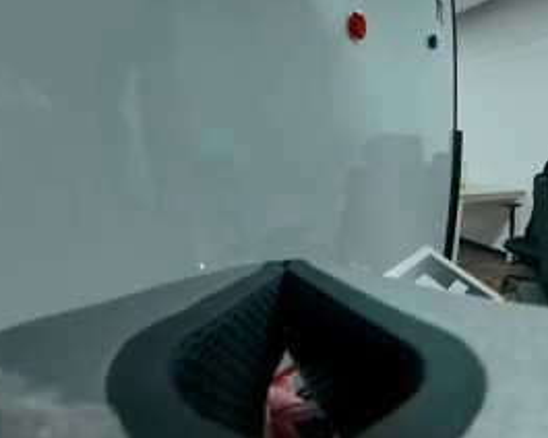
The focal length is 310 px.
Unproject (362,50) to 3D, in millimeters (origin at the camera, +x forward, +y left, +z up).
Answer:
(298, -100, 177)

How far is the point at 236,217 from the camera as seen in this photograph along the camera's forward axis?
0.220 m

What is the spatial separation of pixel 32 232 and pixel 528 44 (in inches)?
143.26

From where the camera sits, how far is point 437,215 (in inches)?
25.38

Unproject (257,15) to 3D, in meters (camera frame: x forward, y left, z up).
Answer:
(0.187, 0.012, 0.140)

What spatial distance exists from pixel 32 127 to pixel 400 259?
493 mm

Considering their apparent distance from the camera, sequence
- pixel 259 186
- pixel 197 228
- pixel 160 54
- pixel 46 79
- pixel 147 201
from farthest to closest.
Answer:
pixel 259 186 > pixel 197 228 > pixel 147 201 > pixel 160 54 > pixel 46 79

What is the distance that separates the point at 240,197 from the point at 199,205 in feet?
0.111

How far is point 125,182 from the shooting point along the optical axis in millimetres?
157

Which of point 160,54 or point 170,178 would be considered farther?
point 170,178

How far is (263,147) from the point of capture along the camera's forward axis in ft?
0.731

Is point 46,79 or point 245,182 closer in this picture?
point 46,79

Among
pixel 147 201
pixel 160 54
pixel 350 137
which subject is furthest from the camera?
pixel 350 137

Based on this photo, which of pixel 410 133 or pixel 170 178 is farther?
pixel 410 133

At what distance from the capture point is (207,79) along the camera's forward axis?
6.86 inches

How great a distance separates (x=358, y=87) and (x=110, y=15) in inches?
10.10

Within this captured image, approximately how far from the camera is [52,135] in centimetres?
12.4

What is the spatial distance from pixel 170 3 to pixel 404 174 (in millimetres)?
400

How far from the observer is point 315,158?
272 millimetres

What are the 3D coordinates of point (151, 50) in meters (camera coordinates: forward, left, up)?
(0.144, 0.067, 0.086)

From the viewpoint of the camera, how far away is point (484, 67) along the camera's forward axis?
273.8cm

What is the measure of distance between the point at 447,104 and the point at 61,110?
0.708 metres

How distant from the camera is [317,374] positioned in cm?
10.6
